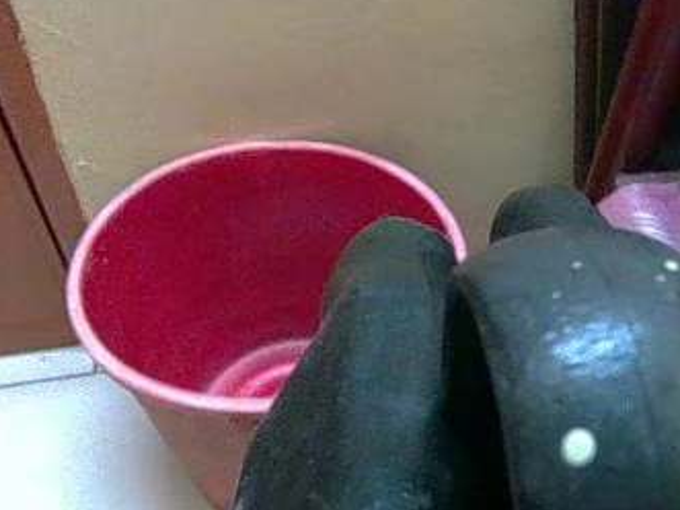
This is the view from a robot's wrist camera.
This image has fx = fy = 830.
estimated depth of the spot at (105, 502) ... 802 mm
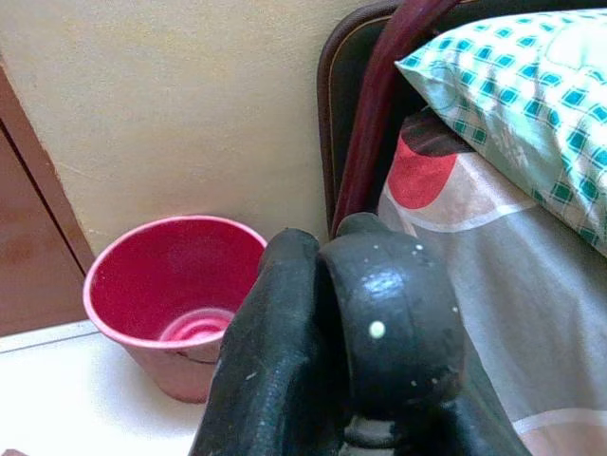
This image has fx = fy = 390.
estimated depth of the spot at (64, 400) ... 705 mm
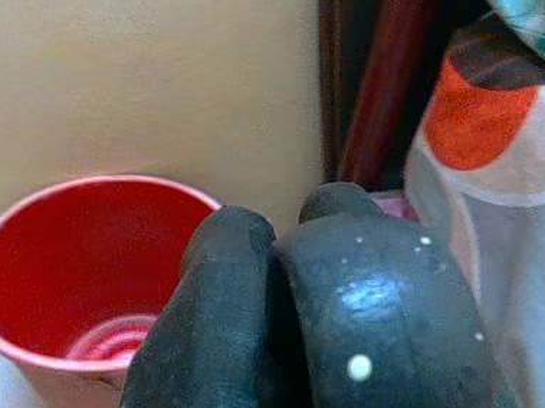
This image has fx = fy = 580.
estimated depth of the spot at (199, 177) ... 712 mm
